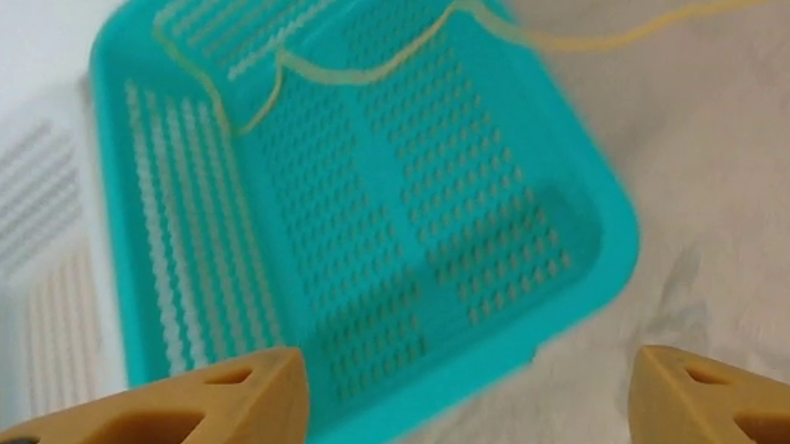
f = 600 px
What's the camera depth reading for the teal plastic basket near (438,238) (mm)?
374
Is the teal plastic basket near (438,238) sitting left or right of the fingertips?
left
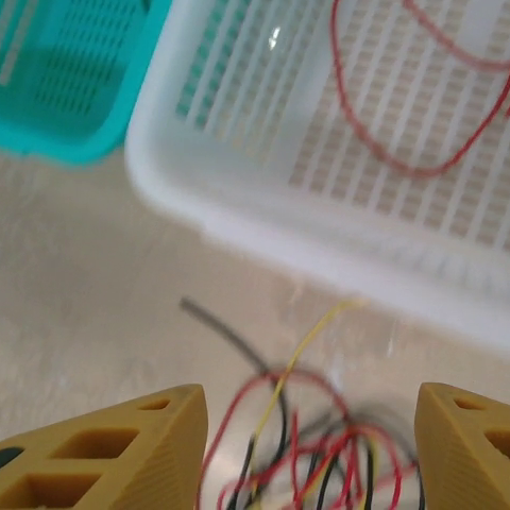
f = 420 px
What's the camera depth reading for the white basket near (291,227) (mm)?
181
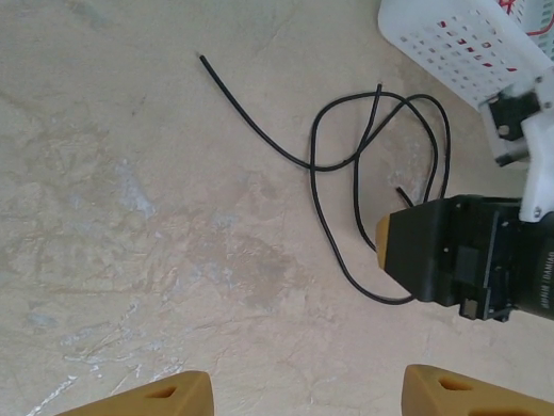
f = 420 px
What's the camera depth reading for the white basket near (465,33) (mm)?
281
